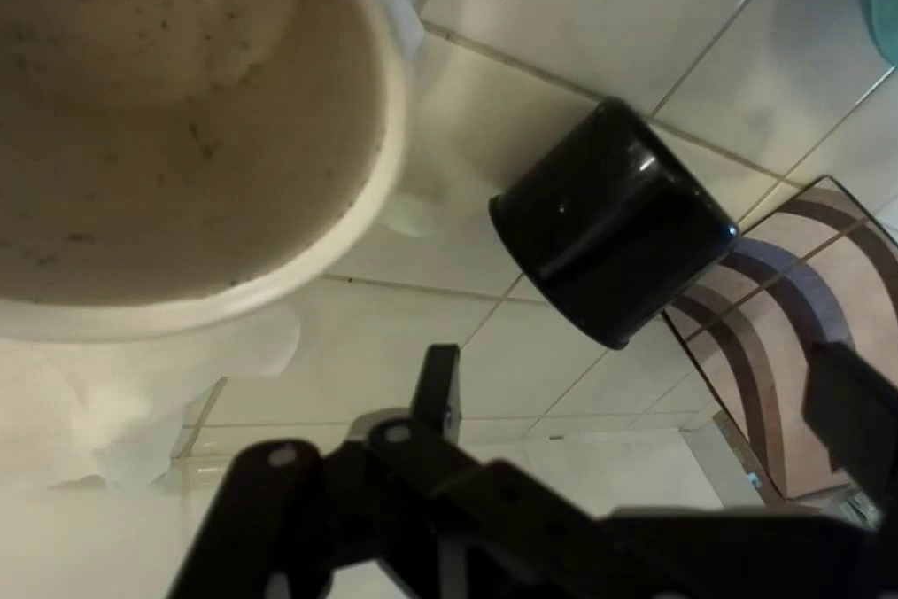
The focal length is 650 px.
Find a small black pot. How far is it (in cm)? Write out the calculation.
Pixel: (614, 226)
Edge pixels: (545, 154), (675, 299)
Apparent size = sqrt((675 - 545)^2 + (299 - 154)^2) = 195 px
True size: about 6.7 cm
Distance from the camera = focal length * true size / apparent size = 650 * 6.7 / 195 = 22.3 cm
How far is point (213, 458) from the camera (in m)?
0.343
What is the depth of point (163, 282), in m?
0.114
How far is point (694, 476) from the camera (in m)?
0.569
